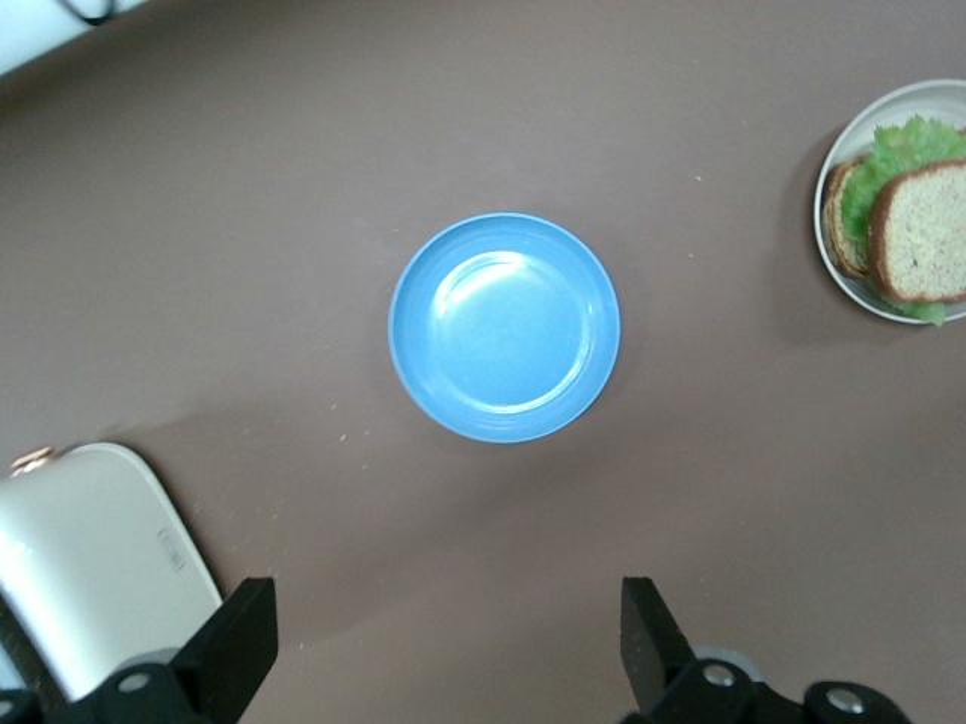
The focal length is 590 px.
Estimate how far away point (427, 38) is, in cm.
49.9
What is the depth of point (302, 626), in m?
0.564
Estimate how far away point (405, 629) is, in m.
0.563
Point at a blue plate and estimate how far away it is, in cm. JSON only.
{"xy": [504, 315], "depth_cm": 51.9}
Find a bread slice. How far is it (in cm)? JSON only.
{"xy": [916, 225], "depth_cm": 45.5}
